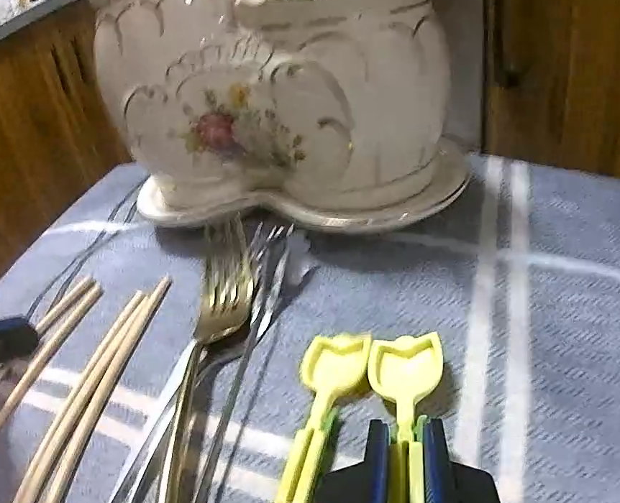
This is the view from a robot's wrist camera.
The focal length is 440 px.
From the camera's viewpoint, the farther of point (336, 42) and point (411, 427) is point (336, 42).
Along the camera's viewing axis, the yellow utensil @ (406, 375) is fourteen centimetres out.
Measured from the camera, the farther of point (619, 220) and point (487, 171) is point (487, 171).
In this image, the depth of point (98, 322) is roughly twenty-one centimetres.
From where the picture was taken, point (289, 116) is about sixteen centimetres away.
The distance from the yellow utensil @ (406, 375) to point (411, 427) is two centimetres.
